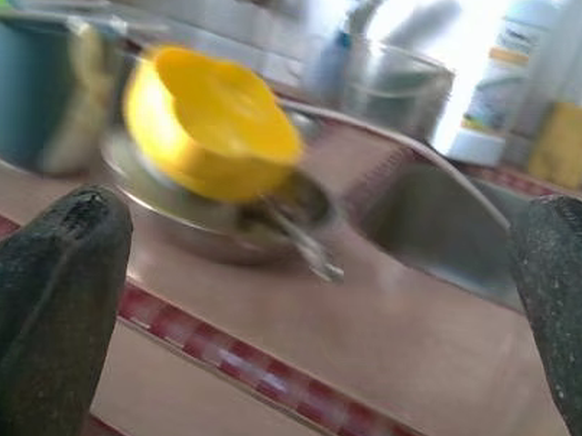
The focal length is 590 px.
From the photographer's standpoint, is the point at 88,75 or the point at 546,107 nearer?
the point at 88,75

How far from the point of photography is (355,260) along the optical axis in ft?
1.19

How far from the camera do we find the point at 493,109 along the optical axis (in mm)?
624

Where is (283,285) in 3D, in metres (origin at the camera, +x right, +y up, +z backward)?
(-0.004, -0.036, -0.312)

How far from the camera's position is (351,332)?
28.9cm

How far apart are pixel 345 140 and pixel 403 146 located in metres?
0.08

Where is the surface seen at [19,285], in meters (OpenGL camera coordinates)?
(-0.031, -0.008, -0.065)

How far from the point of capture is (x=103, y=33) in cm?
32.4

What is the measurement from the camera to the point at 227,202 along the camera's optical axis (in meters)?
0.32

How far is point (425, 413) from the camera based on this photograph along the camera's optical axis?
0.816ft

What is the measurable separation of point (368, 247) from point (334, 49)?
0.38 meters

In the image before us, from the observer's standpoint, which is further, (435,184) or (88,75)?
(435,184)

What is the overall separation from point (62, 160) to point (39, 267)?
0.31 m

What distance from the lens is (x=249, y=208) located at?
330 mm

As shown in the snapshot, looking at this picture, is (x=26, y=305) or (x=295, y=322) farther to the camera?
(x=295, y=322)

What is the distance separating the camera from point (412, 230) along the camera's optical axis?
2.225 ft

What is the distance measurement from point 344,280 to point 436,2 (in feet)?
1.61

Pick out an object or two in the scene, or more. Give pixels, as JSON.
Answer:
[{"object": "bowl", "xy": [204, 124]}]
